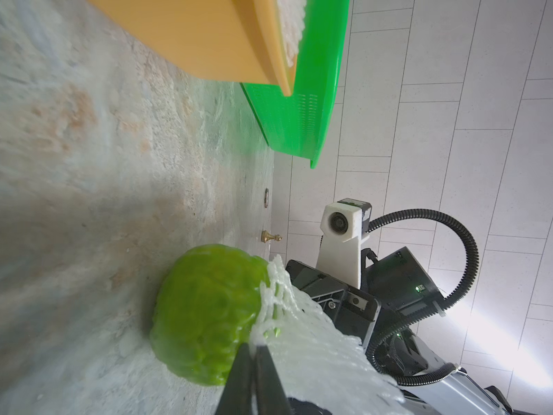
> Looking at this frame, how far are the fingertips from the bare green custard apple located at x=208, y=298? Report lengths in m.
0.029 metres
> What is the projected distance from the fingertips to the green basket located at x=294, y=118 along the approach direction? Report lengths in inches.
9.4 inches
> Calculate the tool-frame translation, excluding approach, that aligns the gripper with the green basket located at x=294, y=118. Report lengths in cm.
right by 4.9 centimetres, then up by 6.2 centimetres
